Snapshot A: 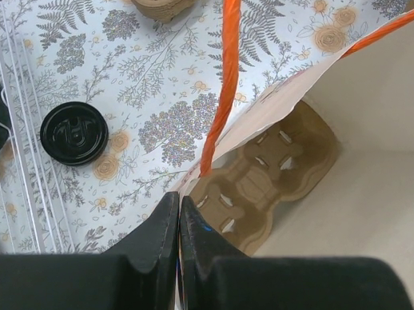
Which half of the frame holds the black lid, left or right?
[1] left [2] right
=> [1]
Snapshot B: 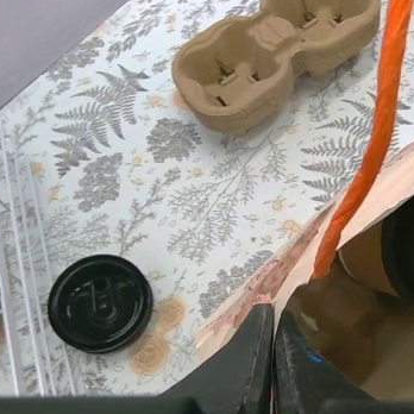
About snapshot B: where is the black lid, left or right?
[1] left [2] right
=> [1]
